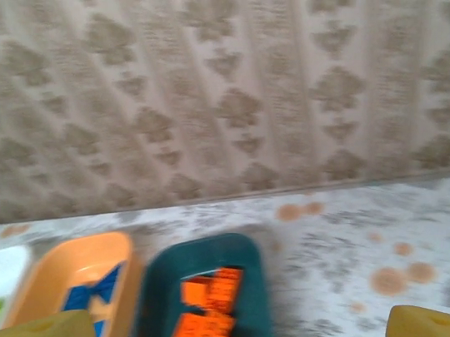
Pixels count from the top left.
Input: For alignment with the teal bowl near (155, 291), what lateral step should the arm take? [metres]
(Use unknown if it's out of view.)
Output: Left: 0.110 m
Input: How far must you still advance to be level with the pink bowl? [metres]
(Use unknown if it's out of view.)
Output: unknown
